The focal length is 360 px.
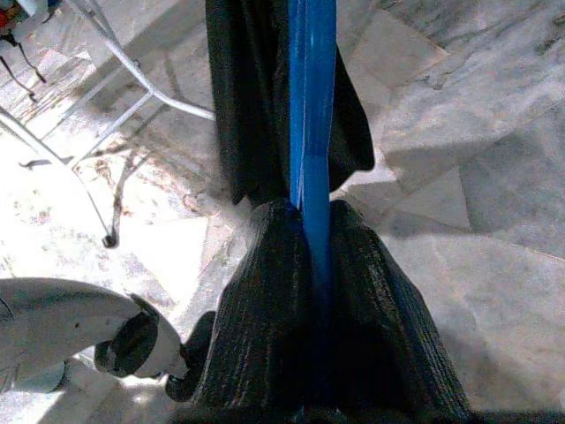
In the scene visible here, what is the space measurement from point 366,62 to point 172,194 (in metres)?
0.696

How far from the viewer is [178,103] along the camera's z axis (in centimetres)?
106.0

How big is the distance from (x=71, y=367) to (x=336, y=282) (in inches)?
39.04

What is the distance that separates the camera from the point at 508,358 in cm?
65.6

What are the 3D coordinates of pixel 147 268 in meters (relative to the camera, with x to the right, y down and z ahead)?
(-0.345, 0.153, 0.922)

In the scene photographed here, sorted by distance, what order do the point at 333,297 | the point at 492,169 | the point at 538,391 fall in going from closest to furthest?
the point at 333,297, the point at 538,391, the point at 492,169

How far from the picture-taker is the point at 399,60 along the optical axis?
1.048 meters

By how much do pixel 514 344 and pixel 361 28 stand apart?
3.228 ft

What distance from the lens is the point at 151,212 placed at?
39.55 inches

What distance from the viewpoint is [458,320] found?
704mm

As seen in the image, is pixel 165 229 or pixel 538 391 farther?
pixel 165 229

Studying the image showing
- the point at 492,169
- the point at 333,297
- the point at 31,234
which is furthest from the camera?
the point at 31,234

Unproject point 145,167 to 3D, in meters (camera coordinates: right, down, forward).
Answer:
(-0.417, -0.126, 1.092)

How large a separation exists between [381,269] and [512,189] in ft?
2.904

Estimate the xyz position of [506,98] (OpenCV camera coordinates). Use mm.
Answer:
(569, -279, 902)

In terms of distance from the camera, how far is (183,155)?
1077mm

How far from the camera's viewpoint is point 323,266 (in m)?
0.072

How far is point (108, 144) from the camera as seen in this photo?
118.5cm

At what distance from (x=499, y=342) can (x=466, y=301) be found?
8.8 cm

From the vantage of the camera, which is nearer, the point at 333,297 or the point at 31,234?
the point at 333,297

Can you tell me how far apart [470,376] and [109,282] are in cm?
85.2

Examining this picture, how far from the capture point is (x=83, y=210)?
3.531 ft

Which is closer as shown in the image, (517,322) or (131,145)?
(517,322)
